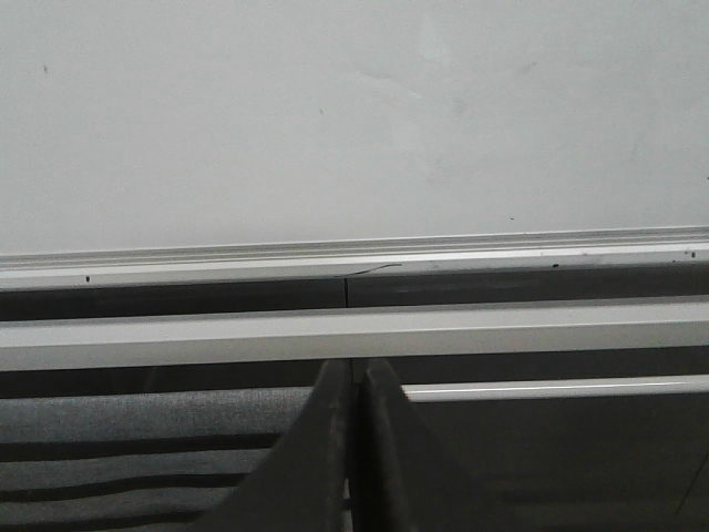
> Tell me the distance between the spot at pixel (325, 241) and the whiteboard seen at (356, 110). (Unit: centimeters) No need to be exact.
7
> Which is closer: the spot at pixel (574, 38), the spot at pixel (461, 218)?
spot at pixel (574, 38)
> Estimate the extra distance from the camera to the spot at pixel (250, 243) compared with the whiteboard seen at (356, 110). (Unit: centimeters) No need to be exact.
4
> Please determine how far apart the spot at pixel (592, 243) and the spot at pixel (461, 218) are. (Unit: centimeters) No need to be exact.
7
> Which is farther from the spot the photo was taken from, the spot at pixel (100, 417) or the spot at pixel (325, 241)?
spot at pixel (100, 417)
